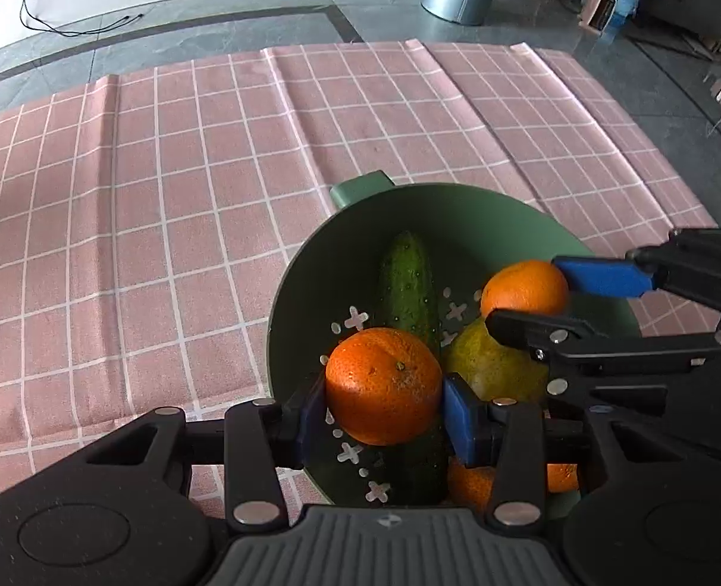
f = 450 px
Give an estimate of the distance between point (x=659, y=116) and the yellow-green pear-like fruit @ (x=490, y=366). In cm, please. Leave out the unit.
169.4
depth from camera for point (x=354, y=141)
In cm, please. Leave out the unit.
35.4
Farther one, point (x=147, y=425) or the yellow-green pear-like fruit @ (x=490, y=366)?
yellow-green pear-like fruit @ (x=490, y=366)
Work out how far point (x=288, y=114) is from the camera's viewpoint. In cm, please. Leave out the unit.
35.7
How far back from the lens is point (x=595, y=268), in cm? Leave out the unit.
18.5
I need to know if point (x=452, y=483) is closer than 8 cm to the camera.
nope
